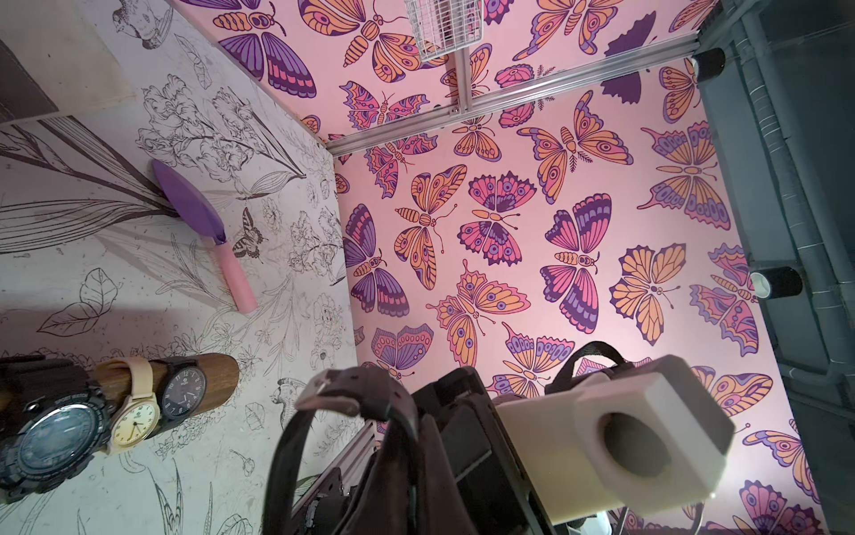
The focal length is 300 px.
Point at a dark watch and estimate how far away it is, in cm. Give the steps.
Position in the image: (182, 385)
Edge pixels: (177, 357), (183, 420)
Size in the image = √((183 − 177)² + (420 − 357)²) = 63 px
True size ≈ 5.2 cm
Depth = focal length × true size / size in the image = 300 × 5.2 / 63 = 24.8 cm
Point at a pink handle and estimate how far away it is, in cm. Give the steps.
Position in the image: (236, 277)
Edge pixels: (221, 244), (250, 313)
Size in the image = √((250 − 221)² + (313 − 244)²) = 75 px
True size ≈ 10.0 cm
Depth = focal length × true size / size in the image = 300 × 10.0 / 75 = 40.0 cm
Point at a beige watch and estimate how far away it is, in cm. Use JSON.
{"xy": [135, 420], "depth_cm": 22.1}
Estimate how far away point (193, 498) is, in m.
0.338
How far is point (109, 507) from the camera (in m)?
0.267
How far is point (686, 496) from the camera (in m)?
0.091
